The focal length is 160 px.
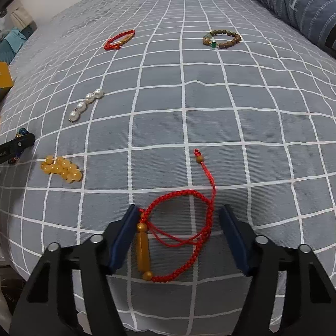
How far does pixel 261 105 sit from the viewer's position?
0.133 meters

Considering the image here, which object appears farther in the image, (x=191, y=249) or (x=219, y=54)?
(x=219, y=54)

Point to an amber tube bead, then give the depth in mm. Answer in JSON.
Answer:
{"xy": [143, 252], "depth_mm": 101}

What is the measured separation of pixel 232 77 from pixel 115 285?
0.769ft

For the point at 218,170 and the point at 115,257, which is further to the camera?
the point at 218,170

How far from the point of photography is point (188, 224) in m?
0.109

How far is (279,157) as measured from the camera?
117 millimetres

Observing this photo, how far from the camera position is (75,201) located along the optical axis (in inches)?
5.07

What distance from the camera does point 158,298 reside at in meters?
0.090

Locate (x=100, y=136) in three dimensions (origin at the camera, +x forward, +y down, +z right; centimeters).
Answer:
(14.6, -3.1, -6.8)

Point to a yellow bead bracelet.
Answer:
(62, 169)

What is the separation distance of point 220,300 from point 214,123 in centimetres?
14.9

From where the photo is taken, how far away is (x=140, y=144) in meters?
0.138

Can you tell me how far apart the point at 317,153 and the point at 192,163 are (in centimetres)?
13.6

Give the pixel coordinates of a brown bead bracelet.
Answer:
(222,39)

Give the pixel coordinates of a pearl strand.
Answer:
(84, 104)

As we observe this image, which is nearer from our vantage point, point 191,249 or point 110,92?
point 191,249

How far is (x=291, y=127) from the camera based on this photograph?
12.3cm

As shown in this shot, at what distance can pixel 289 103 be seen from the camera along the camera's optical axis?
129mm

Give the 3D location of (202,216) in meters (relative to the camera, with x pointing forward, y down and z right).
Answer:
(0.109, 0.035, 0.024)

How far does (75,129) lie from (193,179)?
0.457ft
